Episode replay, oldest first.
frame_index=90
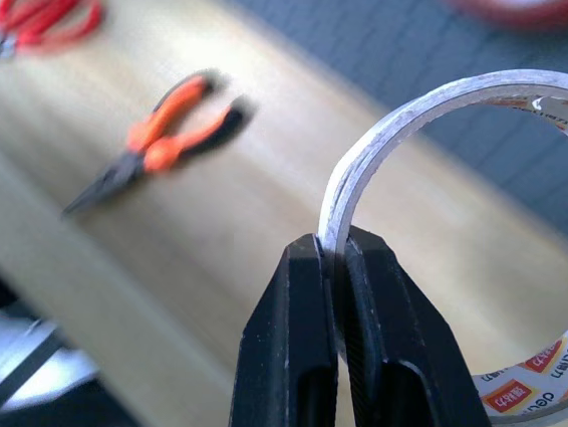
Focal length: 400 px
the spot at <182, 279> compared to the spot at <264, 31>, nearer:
the spot at <182, 279>
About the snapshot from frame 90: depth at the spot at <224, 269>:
11 in
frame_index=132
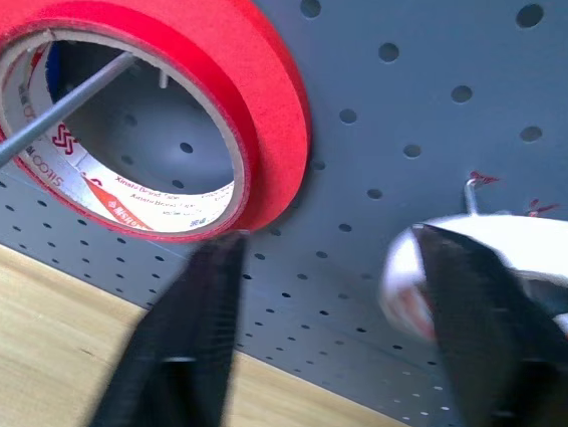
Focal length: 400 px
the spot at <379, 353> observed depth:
10 in
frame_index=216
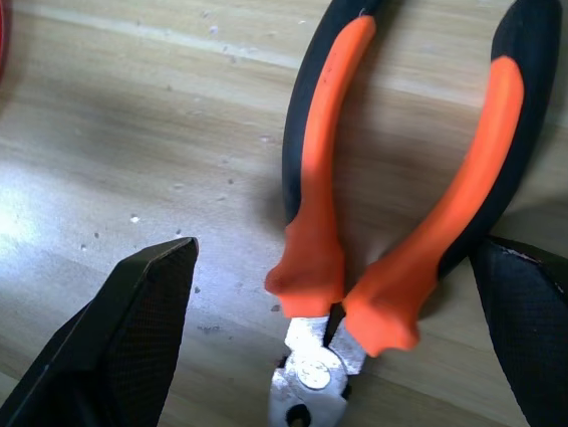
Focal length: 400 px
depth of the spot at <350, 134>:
4 in
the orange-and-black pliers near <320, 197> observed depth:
4 in
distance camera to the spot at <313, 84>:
4 in
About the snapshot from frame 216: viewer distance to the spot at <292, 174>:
4 in
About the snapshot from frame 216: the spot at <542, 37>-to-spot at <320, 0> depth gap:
1 in
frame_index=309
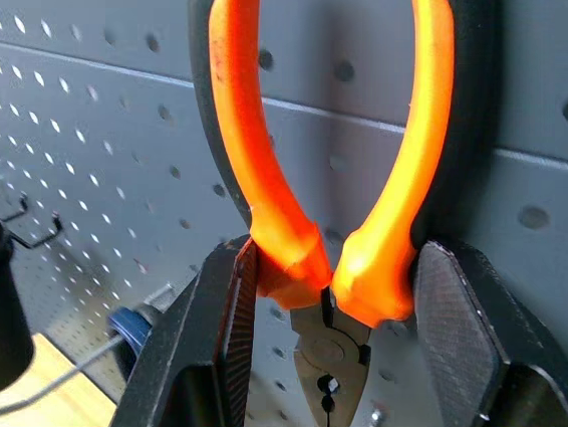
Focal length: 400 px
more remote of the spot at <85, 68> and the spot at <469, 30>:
the spot at <85, 68>
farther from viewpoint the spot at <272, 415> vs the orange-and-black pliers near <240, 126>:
the spot at <272, 415>
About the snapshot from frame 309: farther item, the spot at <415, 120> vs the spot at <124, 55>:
the spot at <124, 55>
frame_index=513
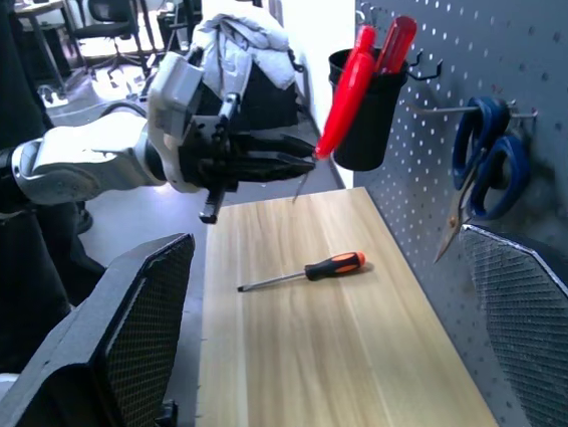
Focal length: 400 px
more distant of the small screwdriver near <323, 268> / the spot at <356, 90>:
the small screwdriver near <323, 268>
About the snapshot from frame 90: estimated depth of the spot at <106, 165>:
12 in
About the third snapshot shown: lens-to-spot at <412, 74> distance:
4 in
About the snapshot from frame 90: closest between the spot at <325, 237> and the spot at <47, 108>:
the spot at <325, 237>
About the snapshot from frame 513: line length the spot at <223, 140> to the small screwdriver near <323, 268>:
11 in
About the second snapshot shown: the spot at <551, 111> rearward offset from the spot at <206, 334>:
2 in
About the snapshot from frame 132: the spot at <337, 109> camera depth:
5 in
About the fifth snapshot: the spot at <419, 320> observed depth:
19 in
